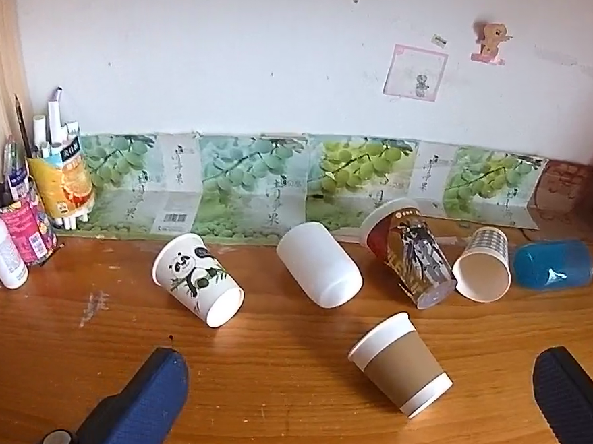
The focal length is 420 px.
Operator: Edge to edge, how wide is the white plastic cup at (x=308, y=251) (cm)? Reply in plain English.
Robot: Something like 6.4 cm.
Operator: Which is the closer of the two, the blue cup at (x=541, y=266) or the printed plastic cup at (x=185, y=266)? Reply in plain English.
Robot: The printed plastic cup, I think.
Operator: Please tell me the depth of the white plastic cup at (x=308, y=251) as seen from the camera. Give it in cm. Reply in plain English.
Robot: Around 45.6 cm.
